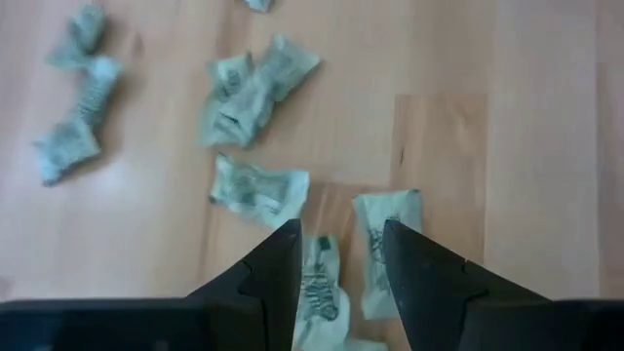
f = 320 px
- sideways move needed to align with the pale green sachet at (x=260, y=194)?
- Just about 3.9 centimetres left.
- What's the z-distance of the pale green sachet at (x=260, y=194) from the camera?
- Approximately 16.7 centimetres.
